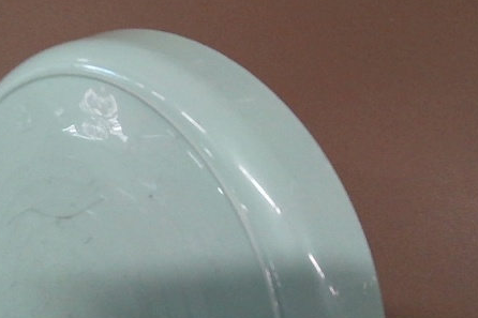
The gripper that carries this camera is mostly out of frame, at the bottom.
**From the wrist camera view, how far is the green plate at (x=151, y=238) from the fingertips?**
~2.8 in

